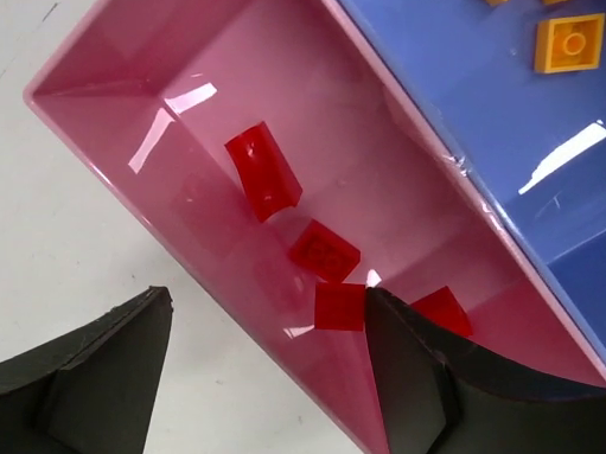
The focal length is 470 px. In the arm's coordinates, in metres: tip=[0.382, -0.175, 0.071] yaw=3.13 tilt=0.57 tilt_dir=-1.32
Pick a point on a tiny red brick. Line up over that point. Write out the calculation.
Tiny red brick: pixel (340, 302)
Going straight down, the gripper lands at: (263, 297)
Gap right in the picture ≈ 0.025 m
Gap up in the picture ≈ -0.003 m
Picture right, in the arm's axes = (cos(yaw), sin(yaw)) = (cos(3.13), sin(3.13)) = (-1.000, 0.012)
Picture up, in the arm's axes = (-sin(yaw), cos(yaw)) = (-0.012, -1.000)
Move = gap right × picture right + gap up × picture up = 0.025 × (-1.000, 0.012) + (-0.003) × (-0.012, -1.000) = (-0.025, 0.003) m
Target = tip + move = (0.382, -0.175) + (-0.025, 0.003) = (0.357, -0.172) m
Distance to move = √((-0.025)² + 0.003²) = 0.025 m
Lined up to begin with (within 0.02 m)? 0.025 ≥ 0.02, so no
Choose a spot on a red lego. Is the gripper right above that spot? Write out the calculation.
Red lego: pixel (272, 186)
Going straight down, the gripper lands at: (263, 297)
Gap right in the picture ≈ -0.003 m
Gap up in the picture ≈ 0.028 m
Picture right, in the arm's axes = (cos(yaw), sin(yaw)) = (cos(3.13), sin(3.13)) = (-1.000, 0.012)
Picture up, in the arm's axes = (-sin(yaw), cos(yaw)) = (-0.012, -1.000)
Move = gap right × picture right + gap up × picture up = -0.003 × (-1.000, 0.012) + 0.028 × (-0.012, -1.000) = (0.003, -0.028) m
Target = tip + move = (0.382, -0.175) + (0.003, -0.028) = (0.385, -0.203) m
Distance to move = √(0.003² + (-0.028)²) = 0.028 m
Lined up (within 0.02 m)? 0.028 ≥ 0.02, so no
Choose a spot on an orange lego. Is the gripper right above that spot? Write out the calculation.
Orange lego: pixel (569, 42)
Going straight down, the gripper lands at: (263, 297)
Gap right in the picture ≈ 0.094 m
Gap up in the picture ≈ 0.077 m
Picture right, in the arm's axes = (cos(yaw), sin(yaw)) = (cos(3.13), sin(3.13)) = (-1.000, 0.012)
Picture up, in the arm's axes = (-sin(yaw), cos(yaw)) = (-0.012, -1.000)
Move = gap right × picture right + gap up × picture up = 0.094 × (-1.000, 0.012) + 0.077 × (-0.012, -1.000) = (-0.095, -0.076) m
Target = tip + move = (0.382, -0.175) + (-0.095, -0.076) = (0.287, -0.251) m
Distance to move = √((-0.095)² + (-0.076)²) = 0.122 m
Lined up (within 0.02 m)? 0.122 ≥ 0.02, so no
